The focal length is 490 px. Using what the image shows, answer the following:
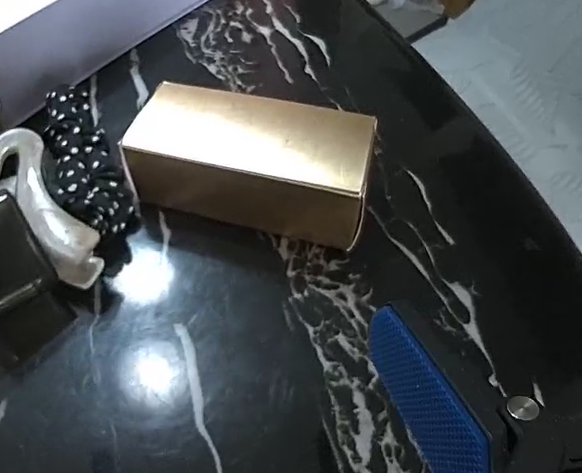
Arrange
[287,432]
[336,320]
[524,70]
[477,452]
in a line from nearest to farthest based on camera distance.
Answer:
[477,452], [287,432], [336,320], [524,70]

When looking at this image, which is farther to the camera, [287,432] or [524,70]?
[524,70]

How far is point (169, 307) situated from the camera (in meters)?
0.18

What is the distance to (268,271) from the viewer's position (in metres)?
0.20

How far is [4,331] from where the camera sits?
169 mm

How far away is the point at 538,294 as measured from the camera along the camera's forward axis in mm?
193

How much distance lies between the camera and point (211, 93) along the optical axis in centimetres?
20.3

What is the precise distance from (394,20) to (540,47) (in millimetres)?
1142

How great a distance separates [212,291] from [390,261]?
0.242ft

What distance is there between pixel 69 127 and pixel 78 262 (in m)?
0.08

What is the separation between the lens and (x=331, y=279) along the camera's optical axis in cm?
19.5

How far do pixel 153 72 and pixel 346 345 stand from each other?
198 mm

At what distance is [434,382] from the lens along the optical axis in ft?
0.30

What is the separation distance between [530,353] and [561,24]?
63.9 centimetres

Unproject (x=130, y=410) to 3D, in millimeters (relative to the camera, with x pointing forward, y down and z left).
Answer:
(157, 62, 53)

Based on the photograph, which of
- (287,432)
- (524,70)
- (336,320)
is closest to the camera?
(287,432)

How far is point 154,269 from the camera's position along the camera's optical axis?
7.58 inches

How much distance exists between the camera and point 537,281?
0.647ft

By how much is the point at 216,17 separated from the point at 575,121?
0.55 m

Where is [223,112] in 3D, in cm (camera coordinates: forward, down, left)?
(19.6, -5.1, 2.7)

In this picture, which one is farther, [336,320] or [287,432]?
[336,320]

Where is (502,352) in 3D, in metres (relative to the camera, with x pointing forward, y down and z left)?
(0.177, 0.047, -0.085)

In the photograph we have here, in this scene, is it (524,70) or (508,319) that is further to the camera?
(524,70)
